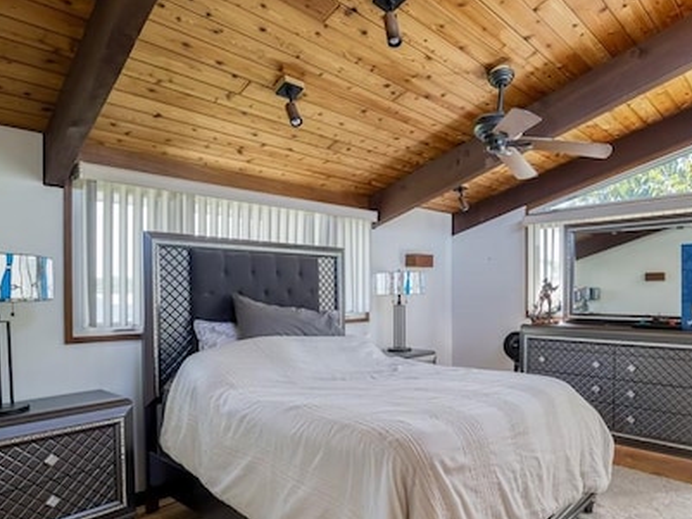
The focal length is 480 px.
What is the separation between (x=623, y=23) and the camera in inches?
109

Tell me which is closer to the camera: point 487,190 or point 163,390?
point 163,390

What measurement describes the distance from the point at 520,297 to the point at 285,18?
357 cm

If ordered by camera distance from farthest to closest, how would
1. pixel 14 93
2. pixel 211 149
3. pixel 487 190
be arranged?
1. pixel 487 190
2. pixel 211 149
3. pixel 14 93

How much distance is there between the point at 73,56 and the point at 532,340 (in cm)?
381

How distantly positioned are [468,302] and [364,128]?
263 centimetres

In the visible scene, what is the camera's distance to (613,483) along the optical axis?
3008 mm

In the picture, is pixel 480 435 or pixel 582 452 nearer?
pixel 480 435

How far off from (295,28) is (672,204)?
3325 mm

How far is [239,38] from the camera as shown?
2.70 metres

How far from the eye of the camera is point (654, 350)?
3370mm

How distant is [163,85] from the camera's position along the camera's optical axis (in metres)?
2.95

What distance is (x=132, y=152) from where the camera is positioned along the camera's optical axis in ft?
11.4

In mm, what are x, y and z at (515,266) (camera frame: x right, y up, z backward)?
(1853, -81, -4985)

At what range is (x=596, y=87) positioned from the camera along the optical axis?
10.2 feet

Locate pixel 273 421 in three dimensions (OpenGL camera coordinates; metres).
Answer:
(-0.31, -0.72, -2.11)

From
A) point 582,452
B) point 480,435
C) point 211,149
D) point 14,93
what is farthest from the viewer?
point 211,149

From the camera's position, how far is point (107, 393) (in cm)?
299

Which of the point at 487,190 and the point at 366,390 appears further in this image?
the point at 487,190

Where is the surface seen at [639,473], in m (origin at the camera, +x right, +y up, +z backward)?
(2.18, -1.59, -3.17)

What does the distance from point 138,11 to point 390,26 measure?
1.07 meters

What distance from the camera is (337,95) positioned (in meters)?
3.25

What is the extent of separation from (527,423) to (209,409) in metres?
1.62
